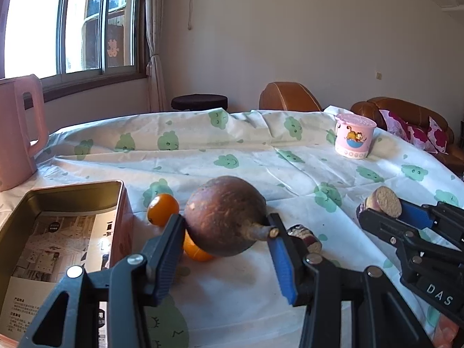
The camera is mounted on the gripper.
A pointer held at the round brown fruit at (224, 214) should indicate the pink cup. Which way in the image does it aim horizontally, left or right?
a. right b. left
a

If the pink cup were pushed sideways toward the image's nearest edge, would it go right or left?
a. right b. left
a

